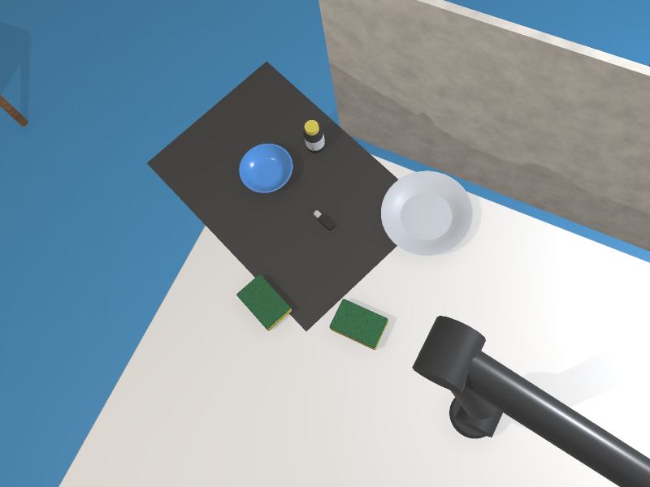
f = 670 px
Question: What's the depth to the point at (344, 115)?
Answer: 2.06 m

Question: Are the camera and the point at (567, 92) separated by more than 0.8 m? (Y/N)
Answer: Y

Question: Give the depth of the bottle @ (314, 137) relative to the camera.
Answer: 1.42 m

